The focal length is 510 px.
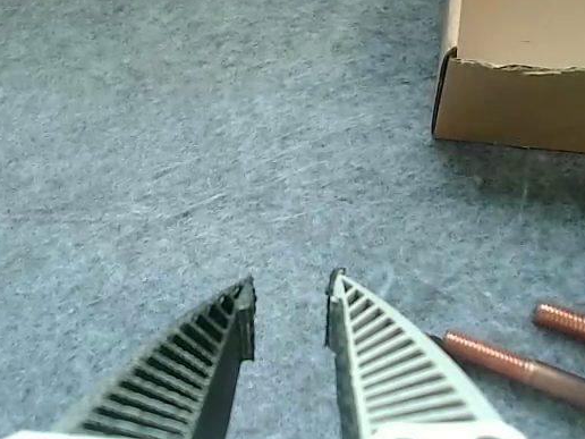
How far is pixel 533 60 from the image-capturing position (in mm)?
240

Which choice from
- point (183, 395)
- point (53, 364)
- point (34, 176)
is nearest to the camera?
point (183, 395)

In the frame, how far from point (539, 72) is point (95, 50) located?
230 mm

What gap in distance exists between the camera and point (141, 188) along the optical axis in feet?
0.781

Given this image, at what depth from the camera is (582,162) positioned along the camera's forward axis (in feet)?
0.701

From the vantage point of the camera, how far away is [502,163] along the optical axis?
21.8cm

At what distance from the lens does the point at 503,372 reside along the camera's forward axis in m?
0.174

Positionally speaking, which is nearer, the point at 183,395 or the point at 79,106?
the point at 183,395

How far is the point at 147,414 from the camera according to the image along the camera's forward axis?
87 millimetres

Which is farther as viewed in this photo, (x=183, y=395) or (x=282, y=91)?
(x=282, y=91)

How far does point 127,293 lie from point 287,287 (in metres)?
0.067

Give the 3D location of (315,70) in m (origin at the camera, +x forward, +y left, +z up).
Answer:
(0.259, -0.012, 0.075)

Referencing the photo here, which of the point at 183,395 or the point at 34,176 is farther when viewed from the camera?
the point at 34,176

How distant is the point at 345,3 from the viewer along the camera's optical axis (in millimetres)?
280

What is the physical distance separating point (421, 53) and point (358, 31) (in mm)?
36

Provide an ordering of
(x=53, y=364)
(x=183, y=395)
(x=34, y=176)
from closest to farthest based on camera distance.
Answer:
(x=183, y=395)
(x=53, y=364)
(x=34, y=176)

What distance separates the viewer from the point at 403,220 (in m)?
0.212

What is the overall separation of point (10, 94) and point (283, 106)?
156 mm

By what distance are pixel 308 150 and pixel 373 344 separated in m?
0.142

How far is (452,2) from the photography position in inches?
7.66

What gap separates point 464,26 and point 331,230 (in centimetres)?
13.0

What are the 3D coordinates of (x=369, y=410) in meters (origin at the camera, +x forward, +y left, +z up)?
(0.089, -0.013, -0.033)

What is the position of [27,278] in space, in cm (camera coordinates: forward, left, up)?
(22.3, 11.6, -2.6)
